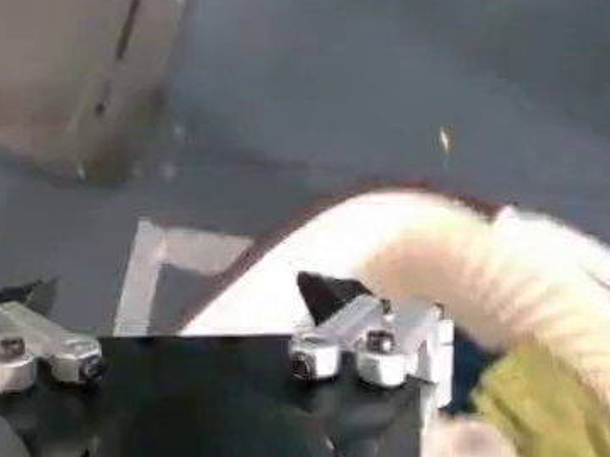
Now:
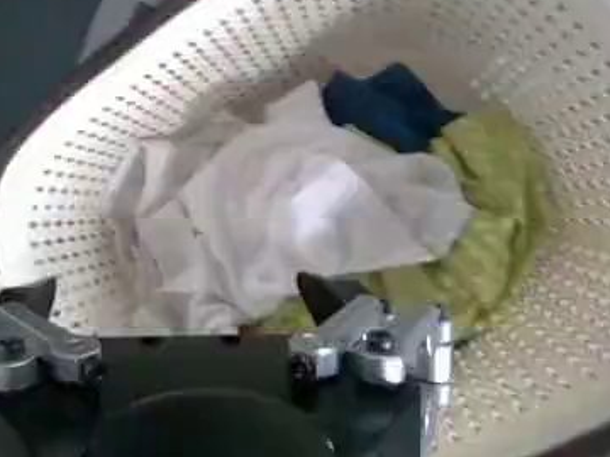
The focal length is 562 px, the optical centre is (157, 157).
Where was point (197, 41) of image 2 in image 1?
hidden
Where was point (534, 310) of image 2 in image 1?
out of view
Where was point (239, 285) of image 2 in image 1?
out of view
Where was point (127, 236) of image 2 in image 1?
out of view
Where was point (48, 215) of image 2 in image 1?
out of view
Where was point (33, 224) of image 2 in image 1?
out of view
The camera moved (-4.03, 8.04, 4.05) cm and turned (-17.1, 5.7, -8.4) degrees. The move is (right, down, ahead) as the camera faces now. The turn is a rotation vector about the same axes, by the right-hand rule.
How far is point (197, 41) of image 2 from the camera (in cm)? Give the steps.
Same point in image 1: hidden, so can't triangulate
Depth by eye ≈ 35.7 cm
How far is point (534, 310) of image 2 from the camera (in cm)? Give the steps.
Same point in image 1: out of view, so can't triangulate
Depth by eye ≈ 35.0 cm
